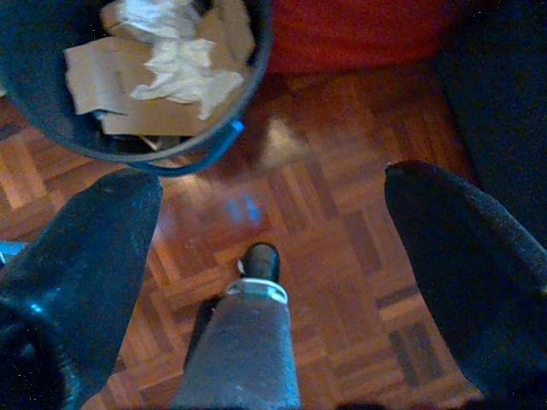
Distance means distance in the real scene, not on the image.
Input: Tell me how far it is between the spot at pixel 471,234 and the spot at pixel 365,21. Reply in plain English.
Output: The Euclidean distance from the spot at pixel 471,234 to the spot at pixel 365,21 measures 475mm.
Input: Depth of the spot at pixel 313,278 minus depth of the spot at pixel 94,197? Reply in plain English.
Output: The additional distance from the camera to the spot at pixel 313,278, beyond the spot at pixel 94,197, is 567mm.
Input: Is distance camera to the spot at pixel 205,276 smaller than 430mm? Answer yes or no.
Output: No.
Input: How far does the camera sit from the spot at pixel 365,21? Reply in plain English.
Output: The camera is separated from the spot at pixel 365,21 by 462mm.
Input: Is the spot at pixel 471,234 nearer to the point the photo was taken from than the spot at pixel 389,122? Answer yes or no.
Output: Yes.
